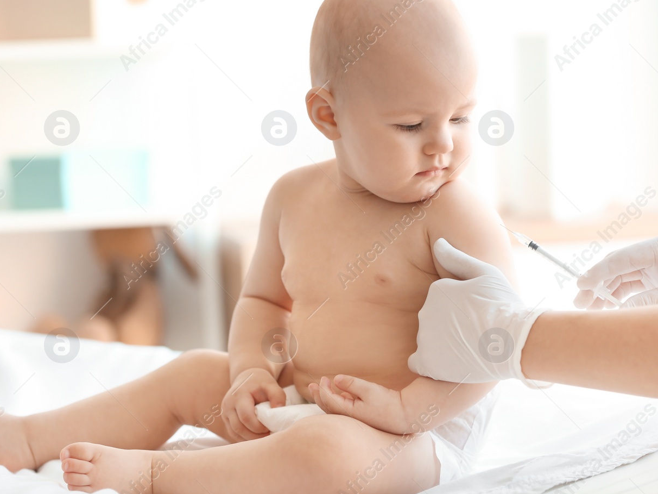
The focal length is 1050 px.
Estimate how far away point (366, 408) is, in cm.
82.9
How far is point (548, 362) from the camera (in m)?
0.79
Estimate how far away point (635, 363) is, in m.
0.76
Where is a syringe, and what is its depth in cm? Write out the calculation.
Location: (561, 264)
Opposite edges: (503, 225), (620, 305)
Size in the image = sqrt((620 - 503)^2 + (305 - 225)^2) = 142 px
Actual size: about 12.7 cm
Depth = focal length * actual size / size in the image = 1050 * 12.7 / 142 = 93.9 cm
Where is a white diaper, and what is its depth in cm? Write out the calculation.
Location: (444, 437)
Opposite edges: (255, 409), (481, 440)
Size in the image = sqrt((481 - 255)^2 + (440 - 409)^2) = 228 px
Actual size: about 19.5 cm
Depth = focal length * actual size / size in the image = 1050 * 19.5 / 228 = 89.8 cm
